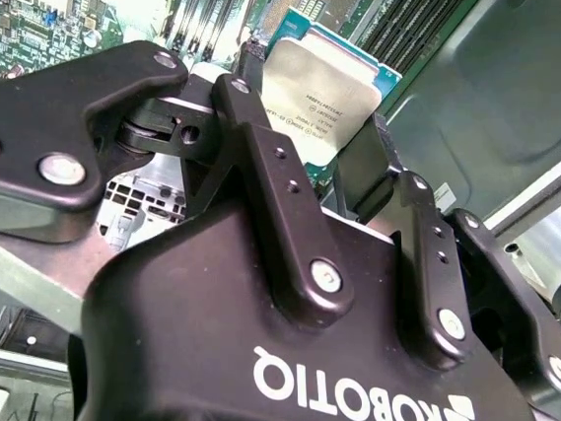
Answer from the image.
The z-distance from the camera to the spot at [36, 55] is 0.27 m.
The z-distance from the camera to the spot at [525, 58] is 0.20 m.
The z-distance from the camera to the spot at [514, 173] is 0.18 m.
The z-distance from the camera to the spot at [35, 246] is 0.06 m.
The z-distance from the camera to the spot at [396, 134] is 0.28 m.
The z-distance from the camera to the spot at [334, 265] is 0.06 m.
